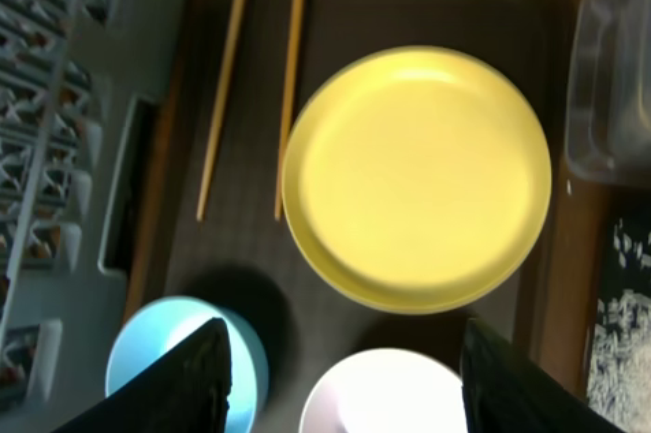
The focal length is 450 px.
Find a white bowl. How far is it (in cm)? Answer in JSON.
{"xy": [386, 398], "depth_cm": 30.4}
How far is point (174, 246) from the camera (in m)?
0.37
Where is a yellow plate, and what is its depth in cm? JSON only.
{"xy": [419, 168], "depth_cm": 32.3}
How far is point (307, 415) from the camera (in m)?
0.28
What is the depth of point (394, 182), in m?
0.33
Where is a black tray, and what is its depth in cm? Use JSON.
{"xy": [495, 15], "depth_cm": 32.7}
